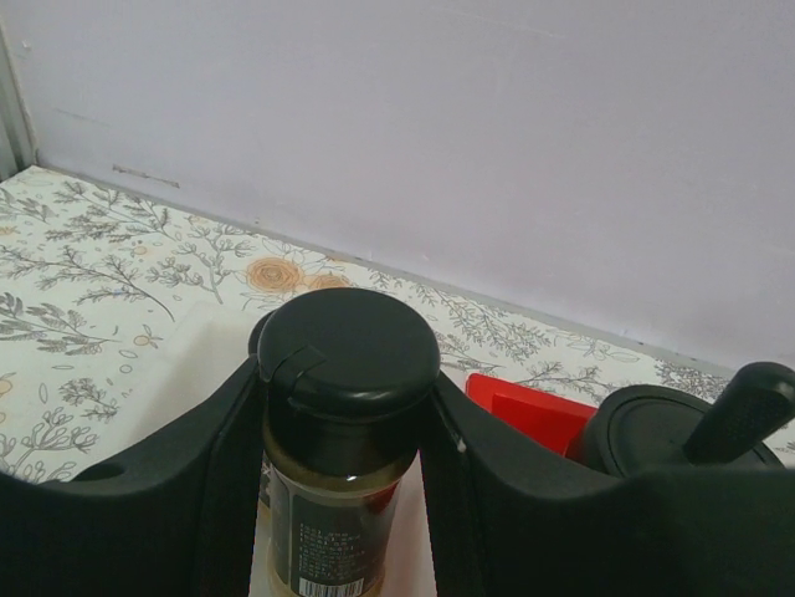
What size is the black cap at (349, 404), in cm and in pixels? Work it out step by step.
Real size ≈ 4.5 cm
Edges: (349, 289), (349, 475)
Size in the image = 475 - 289 = 186 px
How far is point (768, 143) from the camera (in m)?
0.294
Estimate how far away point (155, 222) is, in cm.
40.6
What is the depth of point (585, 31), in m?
0.287
